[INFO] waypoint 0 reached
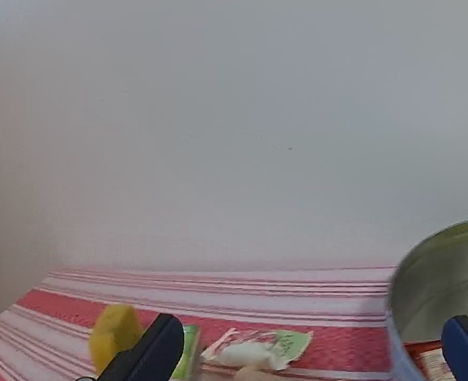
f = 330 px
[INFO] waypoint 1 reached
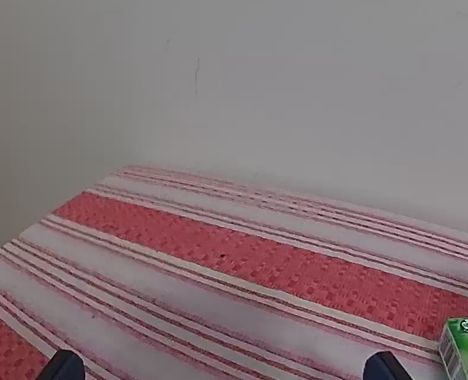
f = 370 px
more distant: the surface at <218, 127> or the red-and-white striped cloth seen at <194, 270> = The surface at <218, 127>
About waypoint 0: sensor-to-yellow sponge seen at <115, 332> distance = 239 millimetres
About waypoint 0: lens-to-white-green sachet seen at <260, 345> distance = 241 millimetres
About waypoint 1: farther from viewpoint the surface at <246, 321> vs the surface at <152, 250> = The surface at <152, 250>
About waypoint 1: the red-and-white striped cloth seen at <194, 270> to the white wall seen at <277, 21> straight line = 241 millimetres
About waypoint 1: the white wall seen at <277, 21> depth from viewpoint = 323 millimetres
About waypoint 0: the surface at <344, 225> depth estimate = 358 millimetres
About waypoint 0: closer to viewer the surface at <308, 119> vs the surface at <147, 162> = The surface at <308, 119>
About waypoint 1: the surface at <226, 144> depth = 406 millimetres
